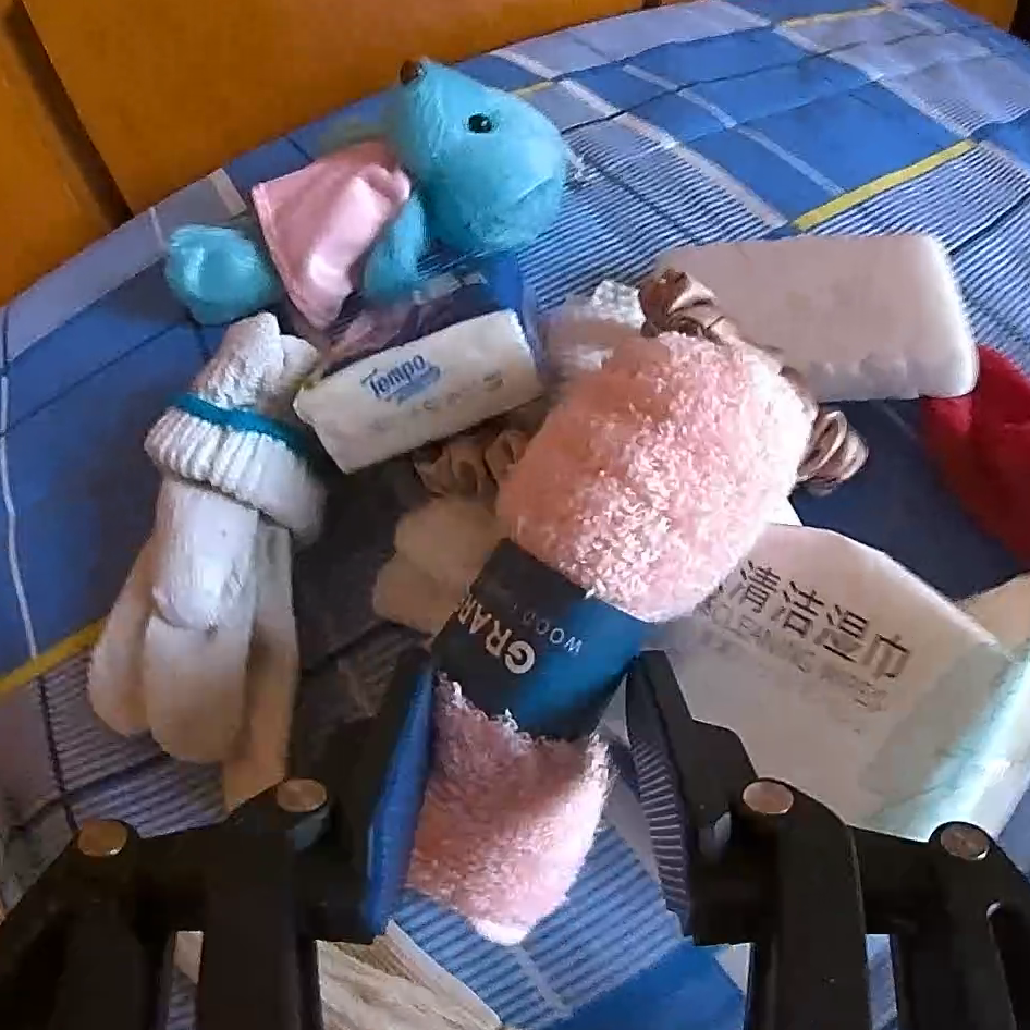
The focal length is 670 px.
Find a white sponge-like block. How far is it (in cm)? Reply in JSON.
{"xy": [842, 321], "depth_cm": 17.2}
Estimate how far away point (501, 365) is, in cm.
14.6
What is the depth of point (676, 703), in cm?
9.9
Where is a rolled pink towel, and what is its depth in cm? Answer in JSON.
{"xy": [646, 485], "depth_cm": 10.9}
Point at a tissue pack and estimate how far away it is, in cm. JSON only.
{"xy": [417, 397], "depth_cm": 14.9}
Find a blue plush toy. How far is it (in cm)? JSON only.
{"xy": [471, 169], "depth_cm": 19.8}
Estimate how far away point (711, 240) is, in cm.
23.3
